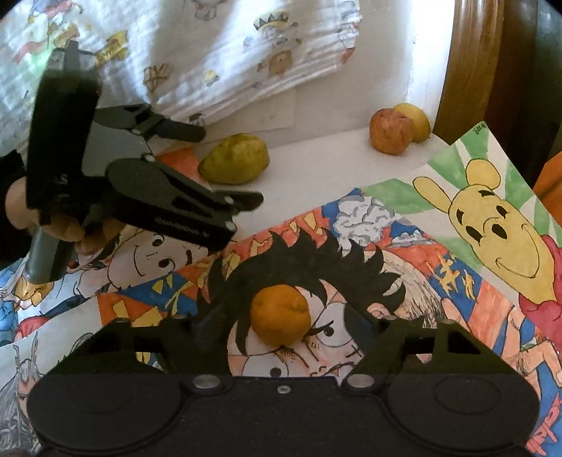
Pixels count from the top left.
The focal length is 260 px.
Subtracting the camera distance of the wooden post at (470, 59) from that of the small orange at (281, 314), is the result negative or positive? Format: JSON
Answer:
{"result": "negative"}
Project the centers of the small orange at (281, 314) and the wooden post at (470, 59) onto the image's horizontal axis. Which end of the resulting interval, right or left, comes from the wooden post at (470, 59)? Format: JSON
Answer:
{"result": "right"}
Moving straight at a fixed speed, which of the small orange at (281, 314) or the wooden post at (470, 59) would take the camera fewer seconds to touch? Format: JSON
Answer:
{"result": "the small orange"}
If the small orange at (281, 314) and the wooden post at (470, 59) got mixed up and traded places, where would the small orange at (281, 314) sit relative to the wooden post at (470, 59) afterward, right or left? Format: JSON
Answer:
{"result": "right"}
